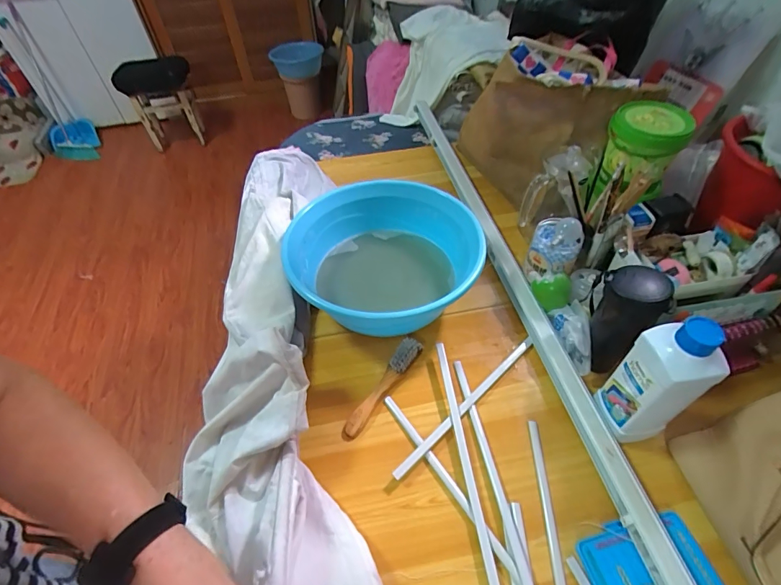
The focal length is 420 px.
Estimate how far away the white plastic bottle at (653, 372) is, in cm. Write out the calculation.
Edge pixels: (606, 423), (722, 327)
True size across the view ≈ 20.3 cm
Apparent size = √((722 - 606)² + (423 - 327)²) = 151 px
Distance = focal length · true size / apparent size = 420 · 20.3 / 151 = 56.5 cm
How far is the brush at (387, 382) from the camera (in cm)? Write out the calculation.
Edge pixels: (416, 339), (344, 439)
True size across the view ≈ 20.3 cm
Apparent size = √((416 - 344)² + (439 - 339)²) = 123 px
Distance = focal length · true size / apparent size = 420 · 20.3 / 123 = 69.3 cm
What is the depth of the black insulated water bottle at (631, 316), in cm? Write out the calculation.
Edge pixels: (644, 265), (607, 373)
True size across the view ≈ 17.8 cm
Apparent size = √((644 - 607)² + (373 - 265)²) = 114 px
Distance = focal length · true size / apparent size = 420 · 17.8 / 114 = 65.6 cm
